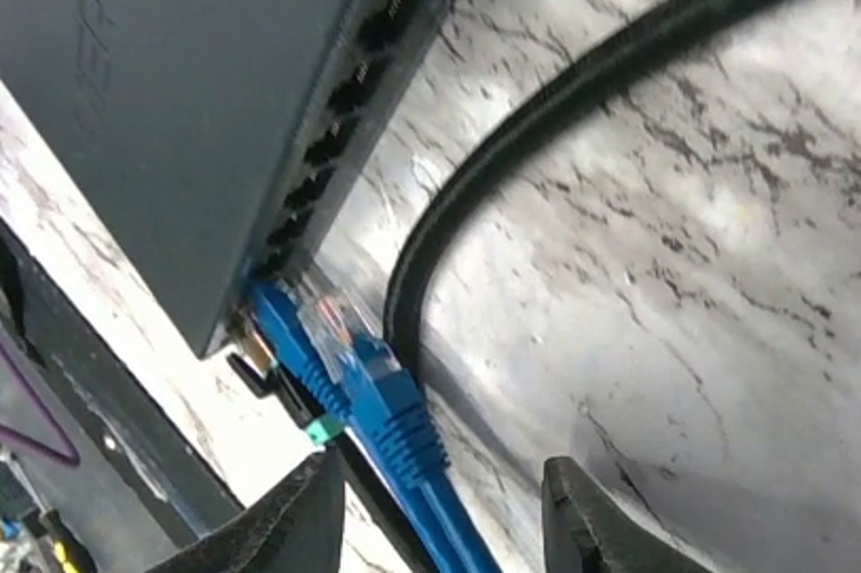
[request] how far do the fingers have to go forward to get to the plug at pixel [352, 373]
(1) 6 millimetres
(2) 28 millimetres
(3) 13 millimetres
[reply] 2
[request] What is the lateral distance, with direction, from the gripper tips to the plug at pixel [352, 373]?
[reply] left 19 millimetres
